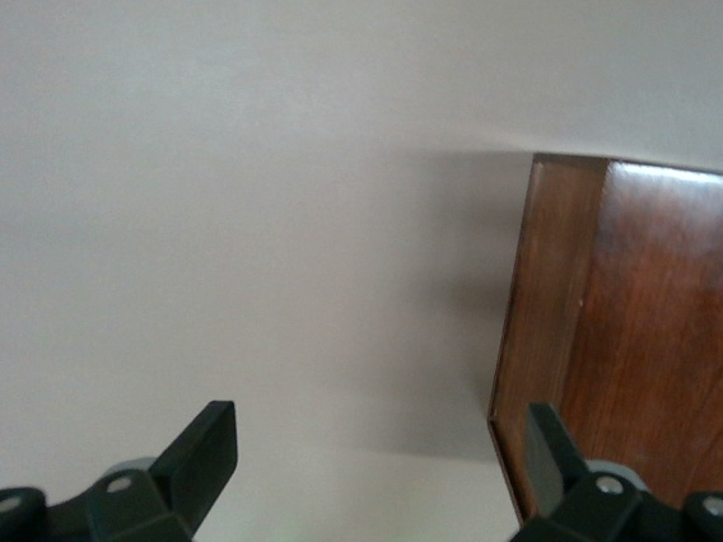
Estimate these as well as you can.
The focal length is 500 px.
the box near x=675, y=350 z-depth:
39.7 centimetres
sideways offset of the box near x=675, y=350 from fingertips:
22.4 centimetres to the right
